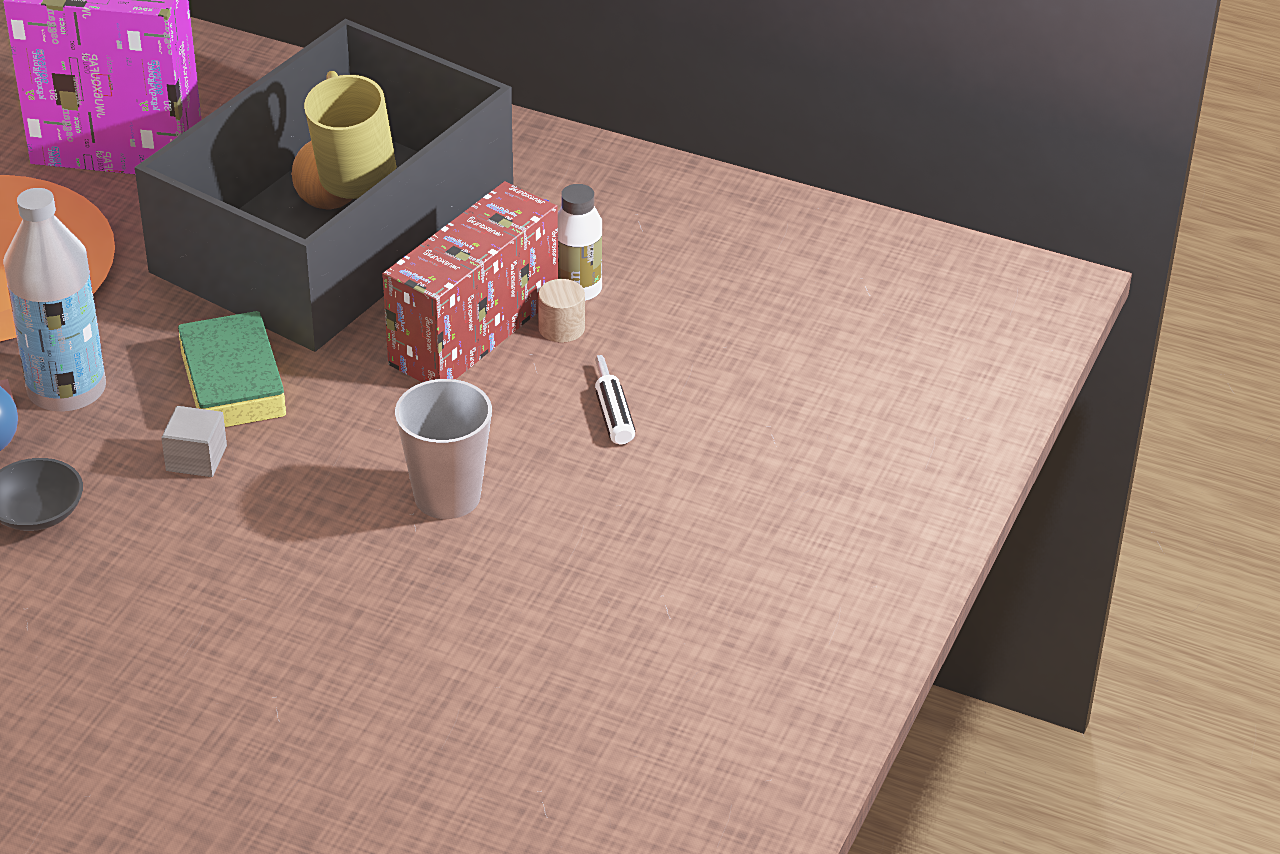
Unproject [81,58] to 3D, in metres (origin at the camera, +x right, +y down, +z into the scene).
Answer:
(-0.526, -0.347, 2.554)

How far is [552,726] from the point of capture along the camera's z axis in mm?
2106

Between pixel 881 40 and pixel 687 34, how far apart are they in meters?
0.213

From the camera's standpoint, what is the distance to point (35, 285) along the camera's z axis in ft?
7.487

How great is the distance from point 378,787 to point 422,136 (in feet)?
2.671

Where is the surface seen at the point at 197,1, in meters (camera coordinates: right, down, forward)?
(-0.492, -0.474, 3.020)

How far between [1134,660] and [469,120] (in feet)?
3.885

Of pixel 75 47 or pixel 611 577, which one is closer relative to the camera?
pixel 611 577

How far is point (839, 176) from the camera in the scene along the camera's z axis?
9.166ft

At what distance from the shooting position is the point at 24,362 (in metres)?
2.355

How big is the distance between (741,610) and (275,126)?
725mm

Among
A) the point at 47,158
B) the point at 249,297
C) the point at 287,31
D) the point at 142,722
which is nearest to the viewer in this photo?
the point at 142,722

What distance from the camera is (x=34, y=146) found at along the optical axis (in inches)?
103.63

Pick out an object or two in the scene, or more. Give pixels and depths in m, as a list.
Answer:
- screwdriver (613,405): 2.358 m
- bottle (580,239): 2.453 m

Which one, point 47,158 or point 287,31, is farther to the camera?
point 287,31

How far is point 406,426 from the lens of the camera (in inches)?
88.96

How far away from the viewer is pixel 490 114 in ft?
8.319

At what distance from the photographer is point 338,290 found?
95.79 inches
